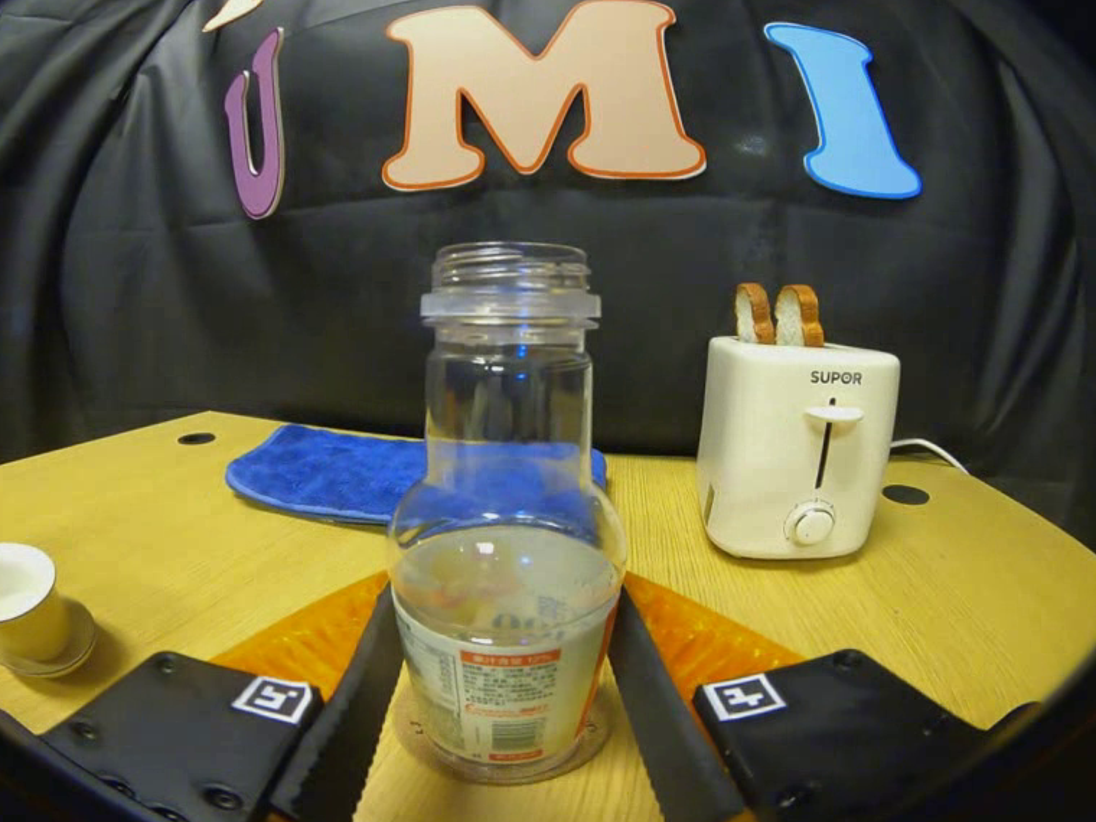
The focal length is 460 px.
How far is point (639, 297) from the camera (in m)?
0.478
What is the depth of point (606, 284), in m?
0.485
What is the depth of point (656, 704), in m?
0.071
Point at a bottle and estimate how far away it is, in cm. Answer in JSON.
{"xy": [508, 551], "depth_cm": 9.1}
